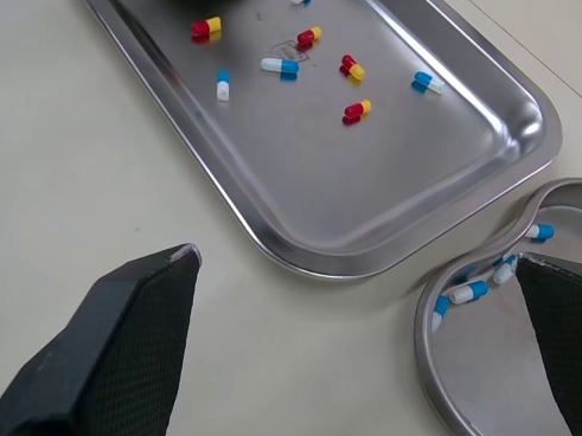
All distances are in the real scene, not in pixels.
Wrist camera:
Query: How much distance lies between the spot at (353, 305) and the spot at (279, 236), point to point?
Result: approximately 50 mm
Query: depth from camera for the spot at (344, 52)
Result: approximately 310 mm
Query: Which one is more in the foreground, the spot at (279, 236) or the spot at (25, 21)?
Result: the spot at (279, 236)
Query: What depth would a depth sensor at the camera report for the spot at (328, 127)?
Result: approximately 274 mm
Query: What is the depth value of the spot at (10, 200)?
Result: approximately 225 mm
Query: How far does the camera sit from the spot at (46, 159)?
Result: approximately 239 mm
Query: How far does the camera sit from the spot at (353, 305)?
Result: approximately 216 mm
